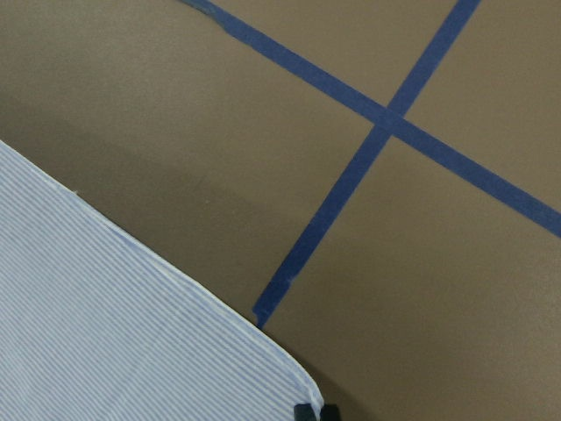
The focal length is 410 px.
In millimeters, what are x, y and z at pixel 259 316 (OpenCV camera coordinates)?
(-11, 54, 204)

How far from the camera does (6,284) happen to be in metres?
0.20

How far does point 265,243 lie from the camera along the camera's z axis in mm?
208

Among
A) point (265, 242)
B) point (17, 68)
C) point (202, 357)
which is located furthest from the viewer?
point (17, 68)

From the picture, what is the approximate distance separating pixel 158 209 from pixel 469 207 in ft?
0.52

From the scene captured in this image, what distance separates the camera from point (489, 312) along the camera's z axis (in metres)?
0.19

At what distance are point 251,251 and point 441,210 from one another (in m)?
0.10

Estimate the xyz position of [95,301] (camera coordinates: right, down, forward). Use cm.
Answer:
(-9.1, 4.5, 19.8)

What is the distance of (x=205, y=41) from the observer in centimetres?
22.3

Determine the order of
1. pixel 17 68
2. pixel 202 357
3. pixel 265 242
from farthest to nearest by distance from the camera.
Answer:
pixel 17 68 > pixel 265 242 > pixel 202 357

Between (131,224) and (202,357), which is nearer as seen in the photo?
(202,357)

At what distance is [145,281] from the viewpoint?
197 mm

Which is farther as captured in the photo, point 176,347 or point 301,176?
point 301,176

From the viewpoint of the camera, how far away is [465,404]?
0.19 m

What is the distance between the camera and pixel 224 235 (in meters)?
0.21

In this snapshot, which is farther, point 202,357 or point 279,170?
point 279,170

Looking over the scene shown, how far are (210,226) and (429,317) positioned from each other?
11.8 centimetres

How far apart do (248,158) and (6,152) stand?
12.7 cm

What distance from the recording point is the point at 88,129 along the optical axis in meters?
0.23

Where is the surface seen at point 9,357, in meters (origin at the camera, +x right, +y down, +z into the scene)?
(-0.135, 0.074, 0.200)

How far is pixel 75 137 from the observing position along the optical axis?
0.744 ft

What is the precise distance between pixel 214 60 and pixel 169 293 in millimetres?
126

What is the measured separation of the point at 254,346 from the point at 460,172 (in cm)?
12.9
